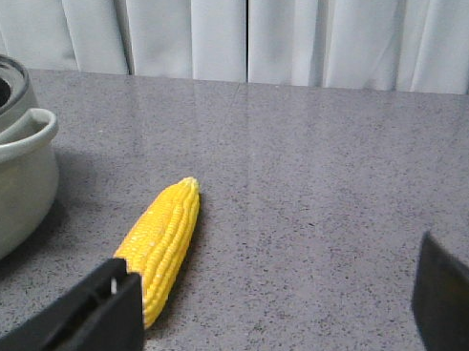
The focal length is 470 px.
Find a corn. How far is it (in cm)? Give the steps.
Pixel: (153, 248)
Endpoints: (127, 235), (183, 258)
Apparent size = √((183 − 127)² + (258 − 235)²) = 61 px
True size ≈ 4.8 cm
Depth = focal length × true size / apparent size = 470 × 4.8 / 61 = 37.0 cm
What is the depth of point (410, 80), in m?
0.75
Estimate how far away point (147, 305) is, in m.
0.33
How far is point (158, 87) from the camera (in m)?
0.74
